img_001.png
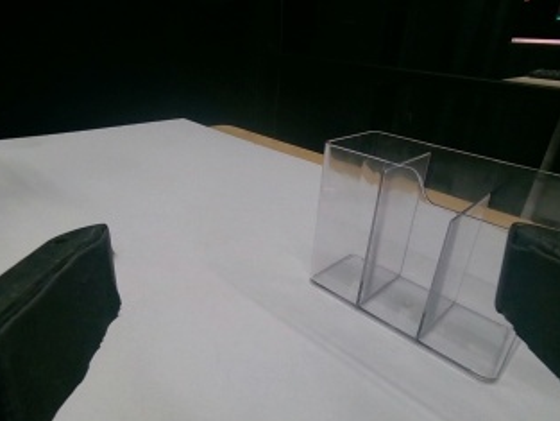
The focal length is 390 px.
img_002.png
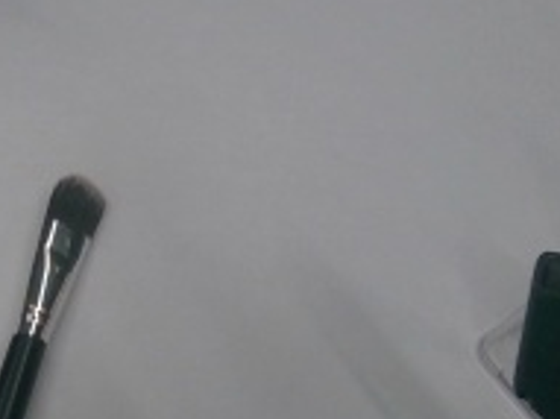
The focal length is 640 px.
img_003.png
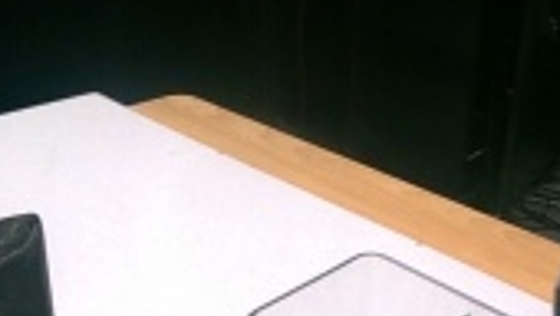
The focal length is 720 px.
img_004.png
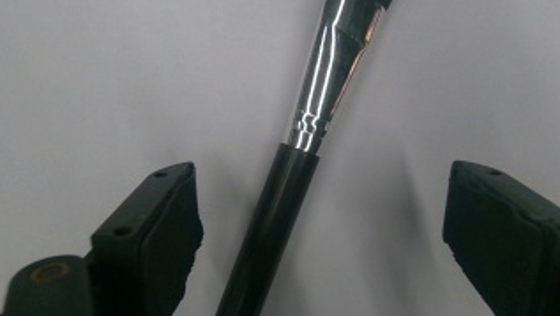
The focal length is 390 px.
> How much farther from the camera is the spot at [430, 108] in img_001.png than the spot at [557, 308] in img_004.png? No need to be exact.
1.98 metres
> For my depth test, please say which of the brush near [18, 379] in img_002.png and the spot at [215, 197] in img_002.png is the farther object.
the spot at [215, 197] in img_002.png
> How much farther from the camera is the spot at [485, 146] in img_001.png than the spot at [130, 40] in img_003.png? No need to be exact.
0.54 metres
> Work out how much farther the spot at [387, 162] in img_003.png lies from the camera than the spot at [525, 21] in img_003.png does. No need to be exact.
about 0.26 metres
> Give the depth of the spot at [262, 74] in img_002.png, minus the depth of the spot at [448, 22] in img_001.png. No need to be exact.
-1.55 metres
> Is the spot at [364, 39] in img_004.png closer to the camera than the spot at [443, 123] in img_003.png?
yes
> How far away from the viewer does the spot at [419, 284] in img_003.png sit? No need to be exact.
about 0.24 metres
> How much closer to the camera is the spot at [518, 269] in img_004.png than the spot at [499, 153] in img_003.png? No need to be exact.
1.67 metres
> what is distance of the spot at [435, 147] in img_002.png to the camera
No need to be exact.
about 0.30 metres
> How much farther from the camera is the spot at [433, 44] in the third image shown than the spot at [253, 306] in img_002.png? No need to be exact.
1.37 metres
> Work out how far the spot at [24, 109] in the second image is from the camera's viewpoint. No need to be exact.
about 0.26 metres
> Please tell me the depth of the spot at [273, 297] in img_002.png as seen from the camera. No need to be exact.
about 0.24 metres
